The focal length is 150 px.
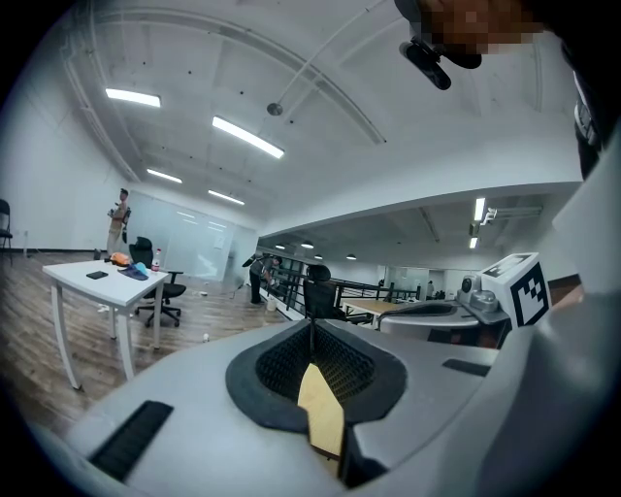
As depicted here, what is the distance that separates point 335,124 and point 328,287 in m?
2.736

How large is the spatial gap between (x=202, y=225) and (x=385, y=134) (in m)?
5.911

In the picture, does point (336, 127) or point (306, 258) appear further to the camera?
point (306, 258)

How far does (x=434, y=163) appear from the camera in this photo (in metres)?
1.382

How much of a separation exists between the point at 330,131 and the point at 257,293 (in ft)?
13.019

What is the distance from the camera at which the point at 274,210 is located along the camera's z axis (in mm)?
5271

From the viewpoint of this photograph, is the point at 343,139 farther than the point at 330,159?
No

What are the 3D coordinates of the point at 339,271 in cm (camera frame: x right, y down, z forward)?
(118.4, 100.1, 622.0)

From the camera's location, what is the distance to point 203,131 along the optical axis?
2.471m

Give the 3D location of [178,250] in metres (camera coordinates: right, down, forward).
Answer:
(-4.565, 0.096, 4.017)

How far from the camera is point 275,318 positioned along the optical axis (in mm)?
2785

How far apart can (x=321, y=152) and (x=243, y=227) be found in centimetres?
409.6

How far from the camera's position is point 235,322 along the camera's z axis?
7.015 ft

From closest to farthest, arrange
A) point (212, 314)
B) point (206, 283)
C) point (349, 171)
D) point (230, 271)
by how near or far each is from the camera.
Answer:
point (212, 314)
point (349, 171)
point (206, 283)
point (230, 271)

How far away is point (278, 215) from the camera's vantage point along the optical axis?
4.776m

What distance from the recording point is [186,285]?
314.3 cm

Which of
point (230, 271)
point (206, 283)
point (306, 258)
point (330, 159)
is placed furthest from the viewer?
point (306, 258)

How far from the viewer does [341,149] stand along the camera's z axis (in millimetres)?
2703

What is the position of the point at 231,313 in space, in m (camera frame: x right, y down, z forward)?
(-1.537, 1.248, 2.487)

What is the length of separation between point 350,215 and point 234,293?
368.7 cm

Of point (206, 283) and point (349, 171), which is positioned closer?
point (349, 171)

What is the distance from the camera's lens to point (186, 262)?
418.6 centimetres

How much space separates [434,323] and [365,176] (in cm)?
262.0
